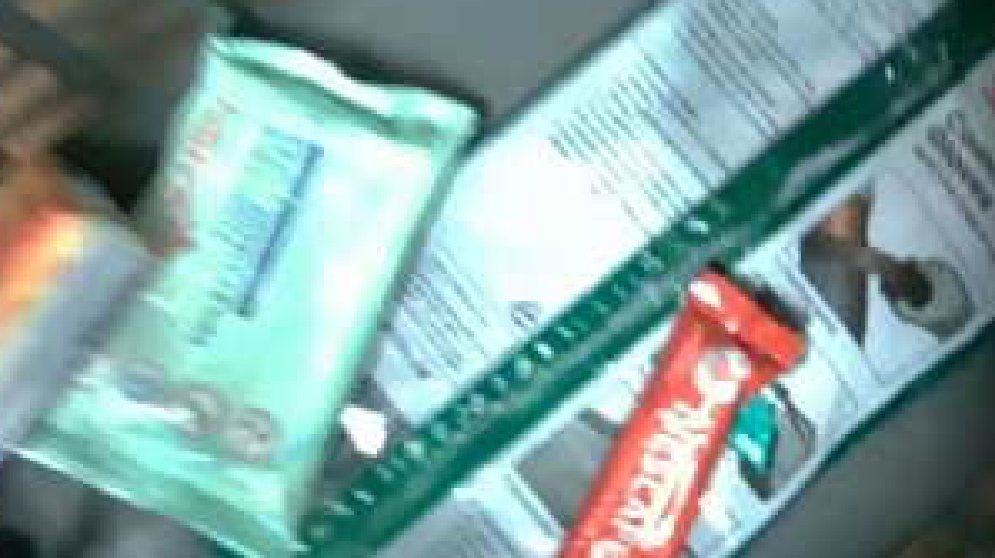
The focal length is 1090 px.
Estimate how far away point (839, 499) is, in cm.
29.9
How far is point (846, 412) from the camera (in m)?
0.298
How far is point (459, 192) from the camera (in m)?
0.301
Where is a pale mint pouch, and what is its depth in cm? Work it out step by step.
Pixel: (312, 155)
Edge pixels: (155, 508), (351, 80)
Span in pixels = sqrt((351 - 155)^2 + (508 - 80)^2) = 471 px
Real span: about 12.5 cm
Distance from the camera = focal length * real span / span in pixels = 1090 * 12.5 / 471 = 28.9 cm
